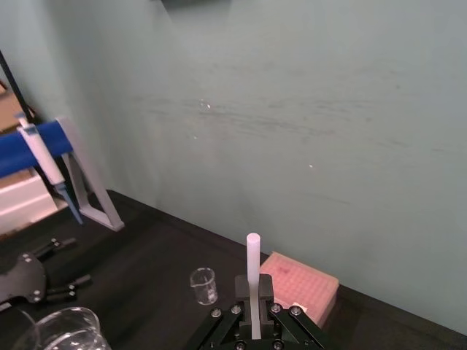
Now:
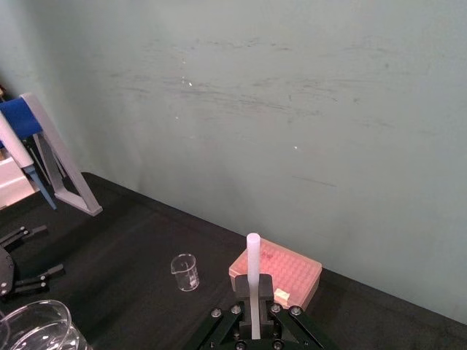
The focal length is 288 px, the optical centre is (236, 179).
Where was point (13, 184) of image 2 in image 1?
[36, 202]
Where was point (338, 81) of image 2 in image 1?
[352, 102]
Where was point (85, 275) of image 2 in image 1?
[108, 288]
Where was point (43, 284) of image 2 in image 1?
[72, 293]
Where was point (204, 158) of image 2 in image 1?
[221, 176]
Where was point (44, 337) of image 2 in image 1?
[73, 344]
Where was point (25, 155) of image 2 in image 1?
[58, 173]
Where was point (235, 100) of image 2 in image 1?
[251, 121]
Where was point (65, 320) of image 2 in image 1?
[93, 328]
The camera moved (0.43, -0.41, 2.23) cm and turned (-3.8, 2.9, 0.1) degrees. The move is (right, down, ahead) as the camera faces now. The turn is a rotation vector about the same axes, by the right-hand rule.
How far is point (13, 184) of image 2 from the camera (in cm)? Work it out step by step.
Match in image 1: (36, 202)
Lens distortion: small
Corrected for the turn = (36, 202) rotated by (3.8, -2.9, -0.1) degrees = (14, 184)
Shift in x = 14 − 13 = 1 px, too small to triangulate
Depth ≈ 150.5 cm
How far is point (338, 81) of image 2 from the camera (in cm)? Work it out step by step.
Match in image 1: (352, 102)
Lens distortion: small
Corrected for the turn = (352, 102) rotated by (3.8, -2.9, -0.1) degrees = (337, 83)
Shift in y = 83 − 81 = 2 px, too small to triangulate
Depth ≈ 58.6 cm
